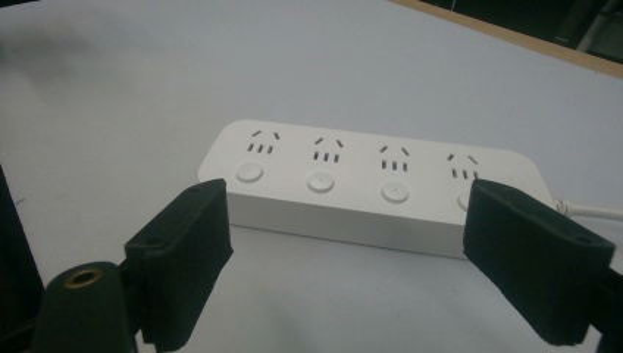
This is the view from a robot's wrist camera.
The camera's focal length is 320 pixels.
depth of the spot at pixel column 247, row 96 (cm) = 29.8
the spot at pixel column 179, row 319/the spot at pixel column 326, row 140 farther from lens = spot at pixel column 326, row 140
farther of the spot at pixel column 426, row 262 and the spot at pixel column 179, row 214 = spot at pixel column 426, row 262
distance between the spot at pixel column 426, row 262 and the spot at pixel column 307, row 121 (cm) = 14.9
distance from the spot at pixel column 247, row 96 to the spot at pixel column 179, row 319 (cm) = 25.6
